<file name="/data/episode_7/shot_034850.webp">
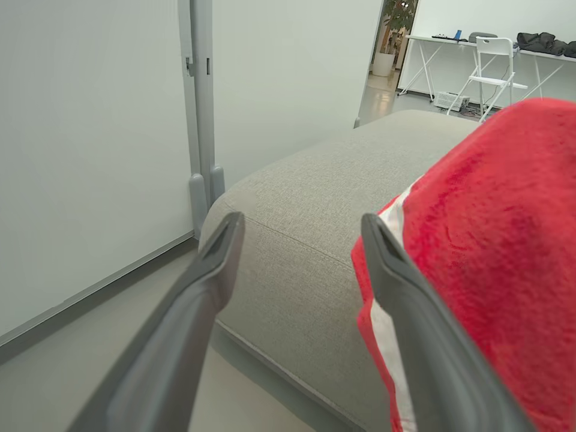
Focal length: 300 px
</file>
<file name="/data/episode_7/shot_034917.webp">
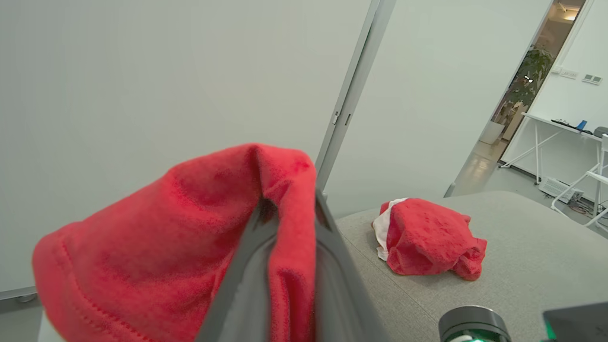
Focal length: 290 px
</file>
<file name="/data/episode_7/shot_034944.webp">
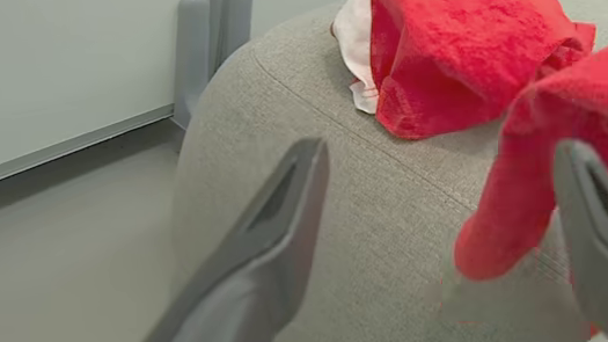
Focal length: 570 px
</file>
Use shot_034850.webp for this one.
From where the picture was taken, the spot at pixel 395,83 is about four hundred eleven centimetres away.
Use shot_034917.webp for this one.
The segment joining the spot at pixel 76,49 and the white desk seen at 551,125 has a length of four hundred fifty-two centimetres.
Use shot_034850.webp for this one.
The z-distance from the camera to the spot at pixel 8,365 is fifty-two centimetres.
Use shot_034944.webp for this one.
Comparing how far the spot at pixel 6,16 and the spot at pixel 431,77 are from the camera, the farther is the spot at pixel 6,16.
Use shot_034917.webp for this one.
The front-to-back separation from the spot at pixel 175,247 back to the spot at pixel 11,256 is thirty-six centimetres.
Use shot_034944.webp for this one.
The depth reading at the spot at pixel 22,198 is seventy-two centimetres.
